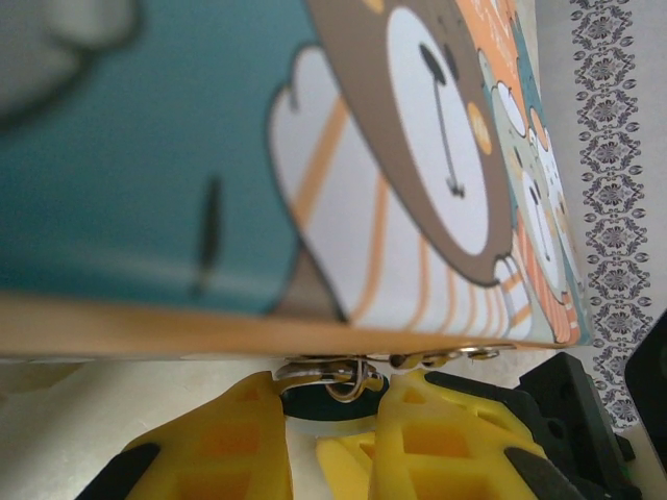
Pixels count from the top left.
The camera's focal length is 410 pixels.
Q1. quick check: pixel 98,443 or pixel 146,124 closer to cam? Reply in plain English.
A1. Closer: pixel 146,124

Q2. Report the depth value at pixel 194,482. Reply in plain English.
A2. Its depth is about 5.8 centimeters.

Q3. Under 30 centimeters from the camera, pixel 597,397?
A3. yes

